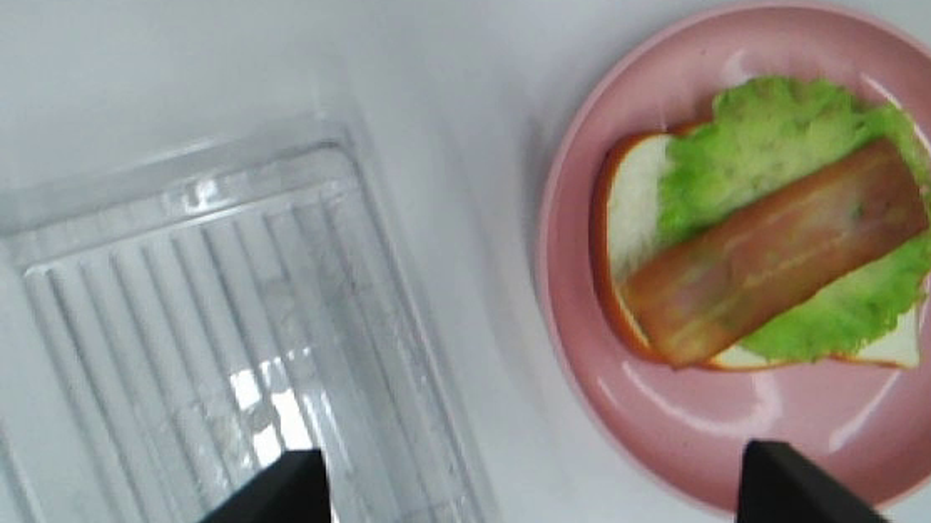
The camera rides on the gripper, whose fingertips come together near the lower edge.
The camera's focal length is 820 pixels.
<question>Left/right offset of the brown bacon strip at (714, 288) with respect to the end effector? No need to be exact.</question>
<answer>Right: 7 centimeters.</answer>
